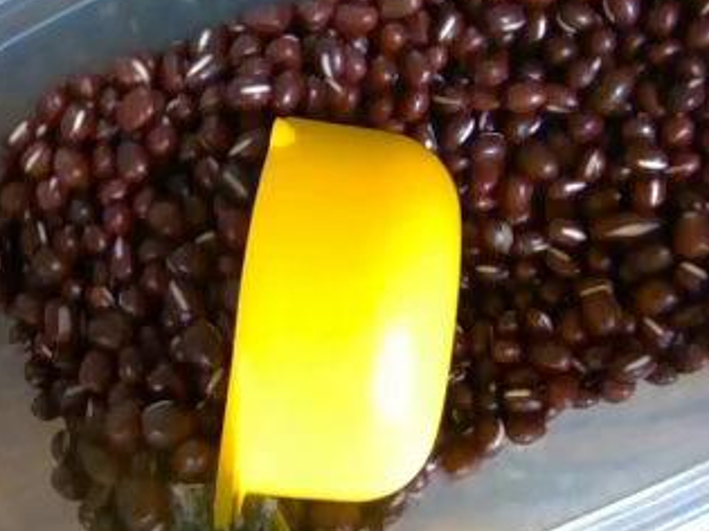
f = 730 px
Given 9 centimetres, is the spot at 3,370 nearer the camera than that? Answer yes or no.
=> No
For this photo, is the spot at 505,525 or the spot at 552,91 closer to the camera? Use a full sentence.
=> Looking at the spot at 505,525 and the spot at 552,91, what sits nearer the lens is the spot at 552,91.
Please report the distance between the lens and the spot at 307,518. Use a full sentence.
=> The spot at 307,518 has a depth from the camera of 11.8 centimetres.
Say the depth of the spot at 678,347. Use a full sentence.
=> The spot at 678,347 has a depth from the camera of 13.7 centimetres.
What's the distance from my viewpoint to the spot at 617,138? Use a full sentence.
=> The distance from the camera to the spot at 617,138 is 13.8 centimetres.
For this image, determine the depth of the spot at 113,115. Use a full sentence.
=> Looking through the camera, the spot at 113,115 is about 12.2 centimetres away.
